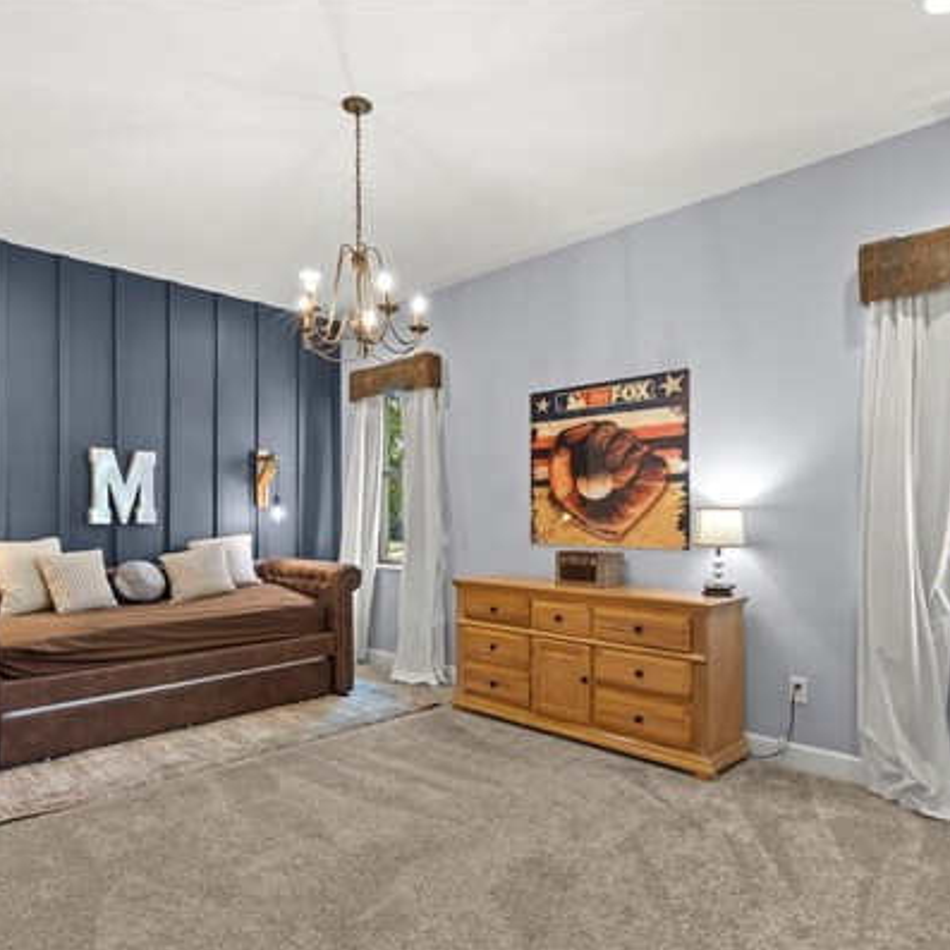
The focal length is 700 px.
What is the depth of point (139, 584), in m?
4.613
